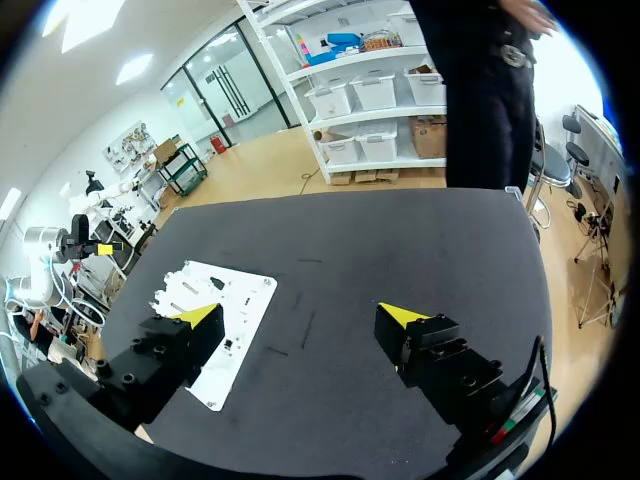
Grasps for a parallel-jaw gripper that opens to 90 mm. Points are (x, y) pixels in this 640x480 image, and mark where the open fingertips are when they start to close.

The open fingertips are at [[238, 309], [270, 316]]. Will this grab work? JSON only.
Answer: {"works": true}

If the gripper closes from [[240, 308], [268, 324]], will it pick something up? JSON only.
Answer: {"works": true}

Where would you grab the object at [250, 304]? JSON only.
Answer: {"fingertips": [[248, 326], [263, 287]]}

